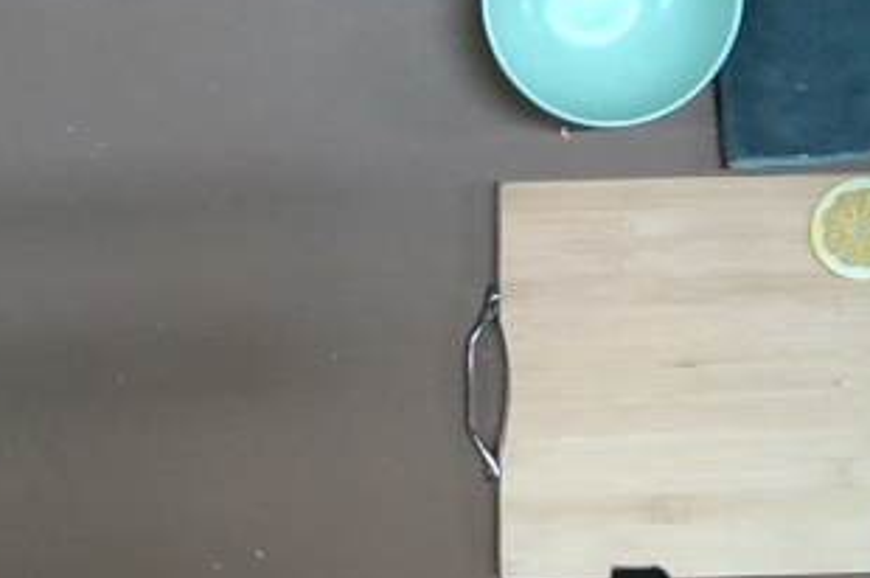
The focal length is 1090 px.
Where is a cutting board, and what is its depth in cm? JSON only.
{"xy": [767, 371], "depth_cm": 62.2}
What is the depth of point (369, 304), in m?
0.623
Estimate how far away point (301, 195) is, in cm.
61.5
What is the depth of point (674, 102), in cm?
55.8
